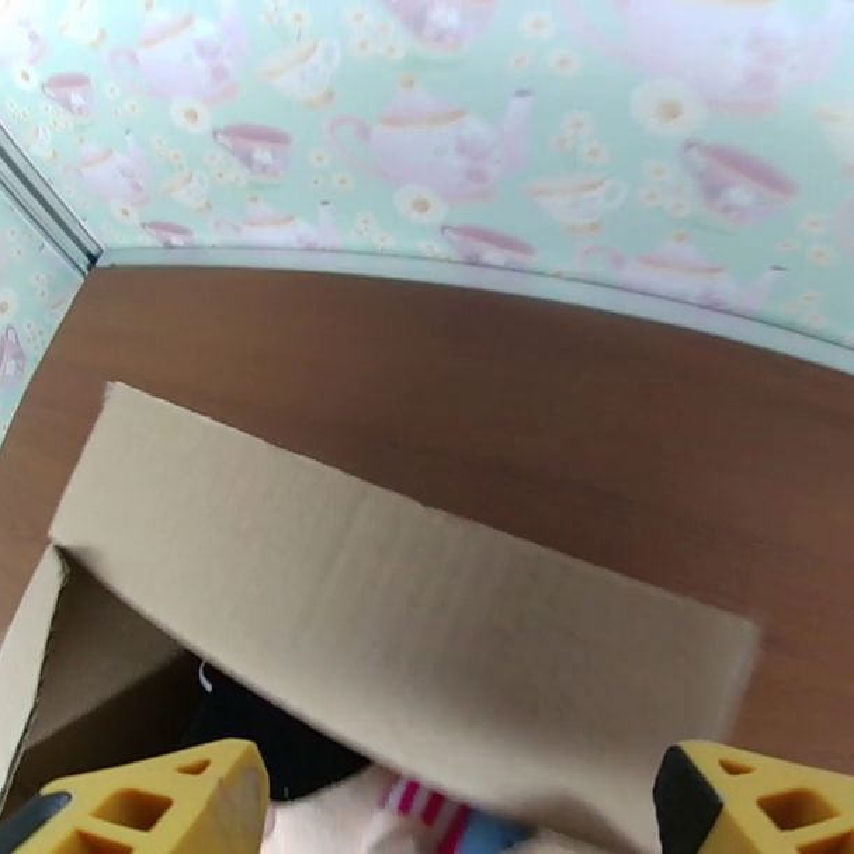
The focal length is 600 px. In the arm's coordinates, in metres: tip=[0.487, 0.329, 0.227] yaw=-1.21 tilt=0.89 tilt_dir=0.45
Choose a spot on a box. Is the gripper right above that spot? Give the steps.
Box: at (499, 669)
Spot straight below the gripper: (507, 748)
Gap right in the image: about -0.002 m
Gap up in the image: about 0.020 m
Image right, in the arm's axes = (cos(yaw), sin(yaw)) = (cos(-1.21), sin(-1.21)) = (0.353, -0.936)
Image up, in the arm's axes = (-sin(yaw), cos(yaw)) = (0.936, 0.353)
Move = gap right * image right + gap up * image up = -0.002 * (0.353, -0.936) + 0.020 * (0.936, 0.353) = (0.018, 0.009) m
Target = tip + move = (0.487, 0.329) + (0.018, 0.009) = (0.505, 0.338) m
Distance to move = sqrt(0.018^2 + 0.009^2) = 0.02012 m
Lined up (within 0.02 m)? 0.02012 >= 0.02, so no
